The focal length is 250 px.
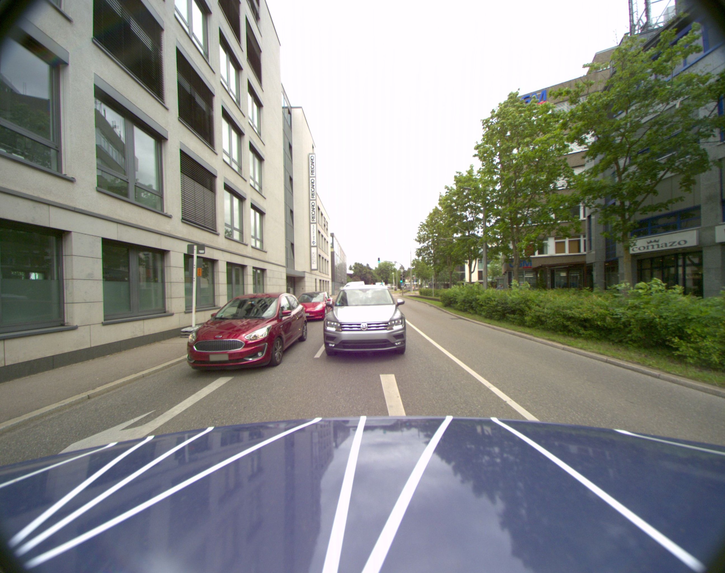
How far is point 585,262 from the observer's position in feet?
67.0

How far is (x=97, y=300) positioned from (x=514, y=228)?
25686 millimetres

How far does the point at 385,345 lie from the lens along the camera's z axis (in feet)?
16.5

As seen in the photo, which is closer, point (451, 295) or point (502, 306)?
point (502, 306)

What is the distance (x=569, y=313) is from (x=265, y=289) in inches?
589

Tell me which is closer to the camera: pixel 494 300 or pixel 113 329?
pixel 113 329

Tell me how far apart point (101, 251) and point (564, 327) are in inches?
472

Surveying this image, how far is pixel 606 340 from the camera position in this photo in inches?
241

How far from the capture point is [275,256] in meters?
17.7

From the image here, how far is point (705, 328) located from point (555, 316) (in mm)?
2859

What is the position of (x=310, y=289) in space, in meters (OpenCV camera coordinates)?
(-6.00, 0.04, 28.32)

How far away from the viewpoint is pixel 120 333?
251 inches

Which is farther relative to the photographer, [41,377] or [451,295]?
[451,295]

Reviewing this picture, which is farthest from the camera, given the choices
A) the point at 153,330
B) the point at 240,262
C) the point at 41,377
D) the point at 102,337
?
the point at 240,262

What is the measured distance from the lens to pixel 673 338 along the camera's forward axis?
15.0 feet

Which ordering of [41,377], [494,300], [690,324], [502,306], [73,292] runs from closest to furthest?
[690,324]
[41,377]
[73,292]
[502,306]
[494,300]

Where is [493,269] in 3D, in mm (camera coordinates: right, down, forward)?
(26499, -4105, 51937)

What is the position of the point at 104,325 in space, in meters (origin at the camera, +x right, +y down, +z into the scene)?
(-6.32, 0.88, 6.21)

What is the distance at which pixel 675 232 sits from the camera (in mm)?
12623

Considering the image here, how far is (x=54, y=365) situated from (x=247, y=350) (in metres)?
4.03

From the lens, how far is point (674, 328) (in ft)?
14.8

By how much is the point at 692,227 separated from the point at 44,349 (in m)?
23.0

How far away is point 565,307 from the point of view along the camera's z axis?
726 cm
